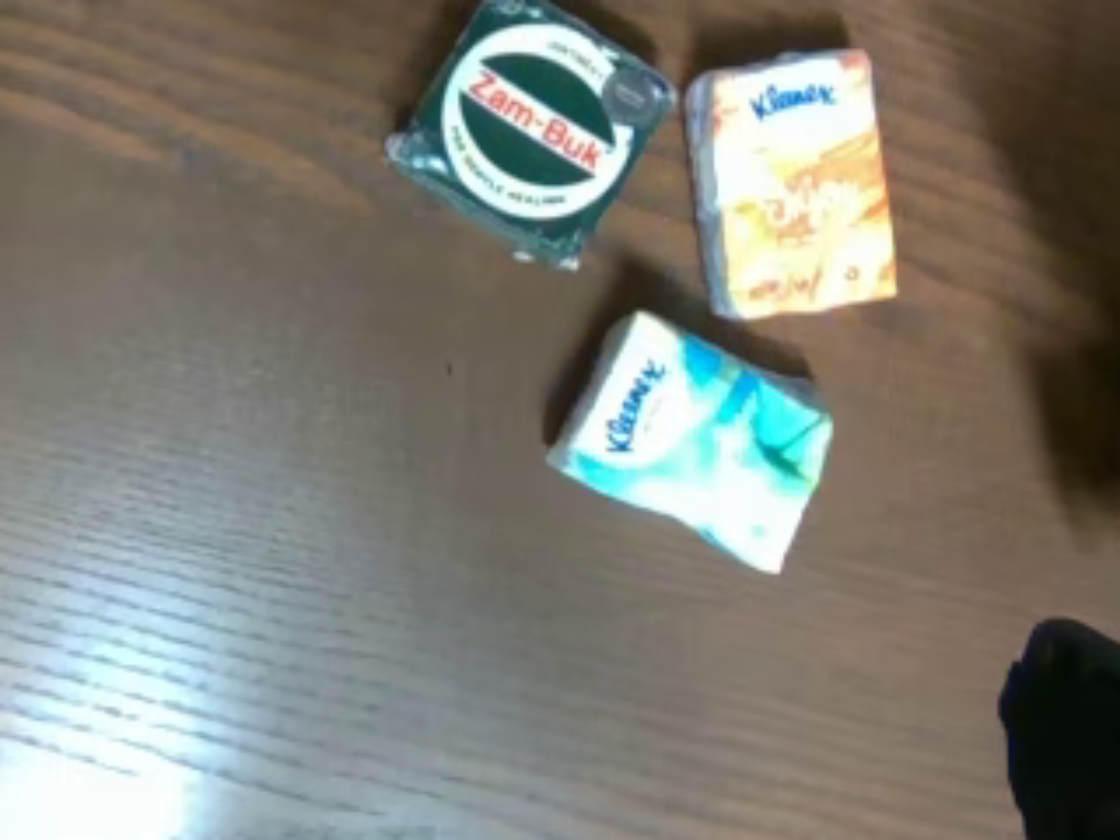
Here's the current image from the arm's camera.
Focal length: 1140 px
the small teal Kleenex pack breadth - 0.048 metres
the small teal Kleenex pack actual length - 0.072 metres
